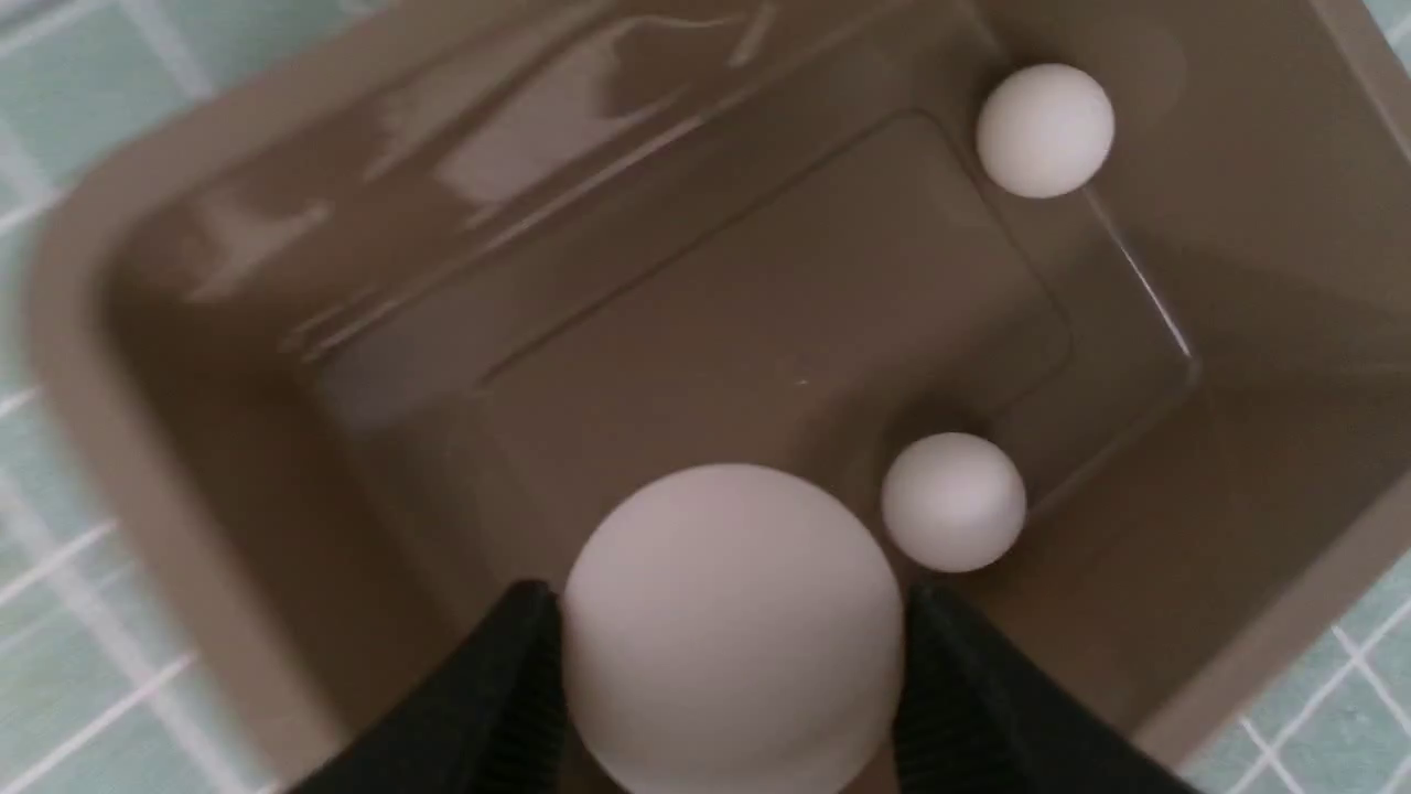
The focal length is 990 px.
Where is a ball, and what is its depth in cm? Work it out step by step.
Location: (952, 486)
Edges: (881, 502), (1025, 502)
Size in the image = 1025 - 881 = 144 px
Actual size ≈ 4.1 cm
Distance from the camera = focal length · actual size / size in the image = 990 · 4.1 / 144 = 28.2 cm
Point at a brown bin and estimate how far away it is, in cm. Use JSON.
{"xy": [566, 249], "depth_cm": 29.5}
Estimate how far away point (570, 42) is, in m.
0.23
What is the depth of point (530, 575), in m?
0.28
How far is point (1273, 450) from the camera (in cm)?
28.6
